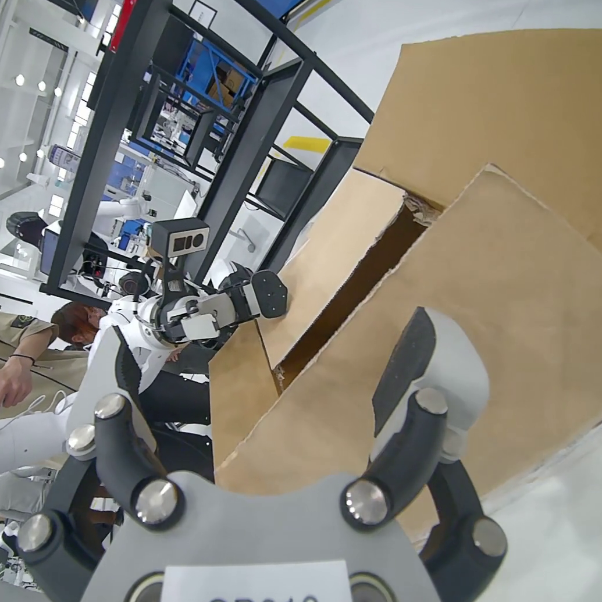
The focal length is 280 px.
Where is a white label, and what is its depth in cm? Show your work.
Pixel: (257, 584)
Endpoints: (164, 582), (348, 582)
Span in pixels = 348 - 164 = 184 px
Real span ≈ 3.3 cm
Distance from the camera = focal length · real span / span in pixels = 280 · 3.3 / 184 = 5.0 cm
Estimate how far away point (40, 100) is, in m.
4.020
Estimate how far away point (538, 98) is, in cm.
15.4
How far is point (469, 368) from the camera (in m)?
0.077
